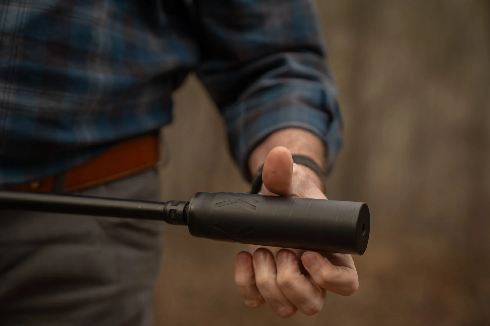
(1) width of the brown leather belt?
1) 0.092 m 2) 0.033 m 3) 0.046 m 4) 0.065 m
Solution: 2
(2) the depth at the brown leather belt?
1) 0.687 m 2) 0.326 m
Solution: 1
